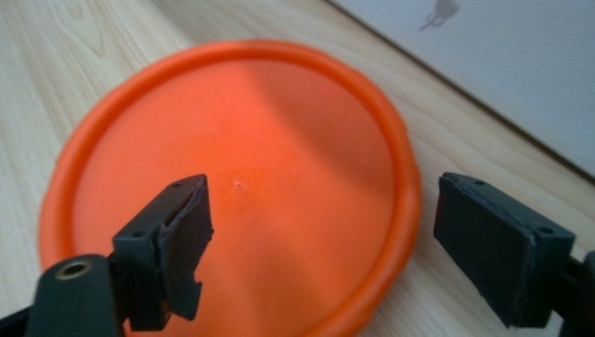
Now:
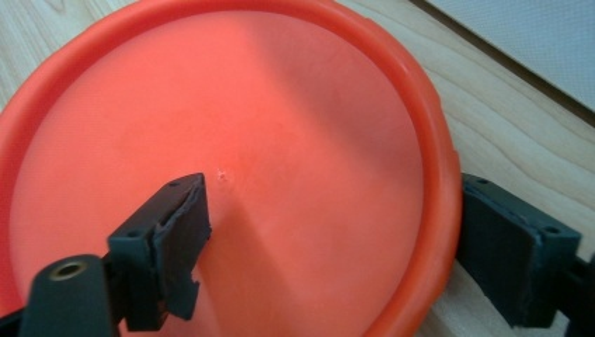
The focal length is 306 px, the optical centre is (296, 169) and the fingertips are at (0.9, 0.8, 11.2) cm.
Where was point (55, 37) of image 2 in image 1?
[96, 75]
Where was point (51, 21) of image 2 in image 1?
[93, 62]
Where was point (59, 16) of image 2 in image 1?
[100, 58]
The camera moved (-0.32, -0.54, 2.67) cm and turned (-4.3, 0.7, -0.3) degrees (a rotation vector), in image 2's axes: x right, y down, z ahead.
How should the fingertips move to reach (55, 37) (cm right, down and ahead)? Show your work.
Same point in image 1: (96, 75)
Lens distortion: small
Corrected for the turn = (96, 75) rotated by (4.3, -0.7, 0.3) degrees = (86, 47)
Disparity in x = 86 - 55 = 31 px
Pixels from centre = 86 - 296 = -210 px
Depth = (focal length × move right - pixels from centre × move ahead) / disparity = (306 × (-0.32) - (-210) × 2.67) / 31 = (-97.92 - (-560.7)) / 31 = 462.78 / 31 = 14.9 cm
Right of the camera ≈ -11.9 cm
Down from the camera ≈ -6.5 cm
From the fingertips = (right, down, depth) - fingertips = (-11.9, -6.5, 14.9) - (0.9, 0.8, 11.2) = (-12.8, -7.3, 3.7) cm
If I closed now, would that point be between the fingertips? no
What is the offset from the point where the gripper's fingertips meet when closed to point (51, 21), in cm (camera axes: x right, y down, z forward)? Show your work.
Same point in image 1: (93, 62)
Lens distortion: small
Corrected for the turn = (93, 62) rotated by (4.3, -0.7, 0.3) degrees = (82, 33)
Disparity in x = 82 - 51 = 31 px
Pixels from centre = 82 - 296 = -214 px
Depth = (focal length × move right - pixels from centre × move ahead) / disparity = (306 × (-0.32) - (-214) × 2.67) / 31 = (-97.92 - (-571.38)) / 31 = 473.46 / 31 = 15.3 cm
Right of the camera ≈ -12.4 cm
Down from the camera ≈ -7.5 cm
From the fingertips = (right, down, depth) - fingertips = (-12.4, -7.5, 15.3) - (0.9, 0.8, 11.2) = (-13.3, -8.3, 4.1) cm
If I closed now, would that point be between the fingertips? no
